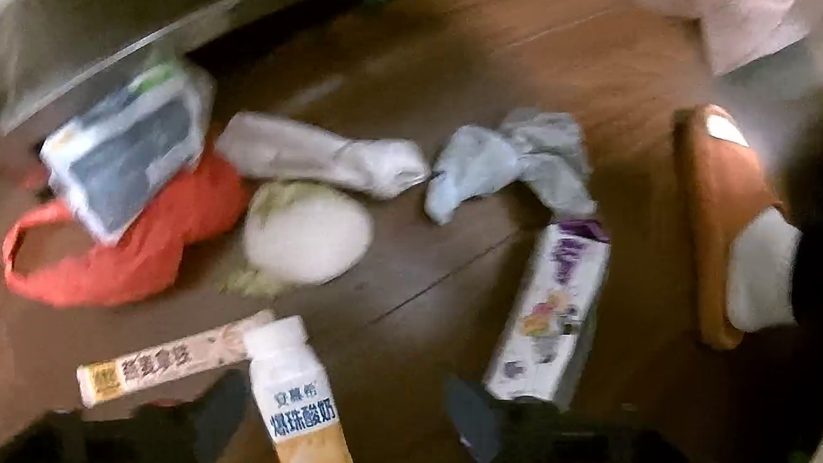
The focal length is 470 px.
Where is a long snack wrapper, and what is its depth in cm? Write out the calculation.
Position in the image: (172, 360)
Edges: (171, 341), (182, 379)
Apparent size = √((182 - 171)² + (379 - 341)²) = 40 px
Actual size ≈ 2.6 cm
Depth = focal length · actual size / apparent size = 470 · 2.6 / 40 = 30.6 cm
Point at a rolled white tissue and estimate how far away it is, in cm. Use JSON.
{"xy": [328, 154], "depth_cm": 30.5}
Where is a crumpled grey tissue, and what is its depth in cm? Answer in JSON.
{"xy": [514, 164], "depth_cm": 31.0}
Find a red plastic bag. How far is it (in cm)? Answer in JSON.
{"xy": [134, 251], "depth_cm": 26.5}
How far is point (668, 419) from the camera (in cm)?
34.1
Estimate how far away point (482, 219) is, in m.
0.337
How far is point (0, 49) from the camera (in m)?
0.166
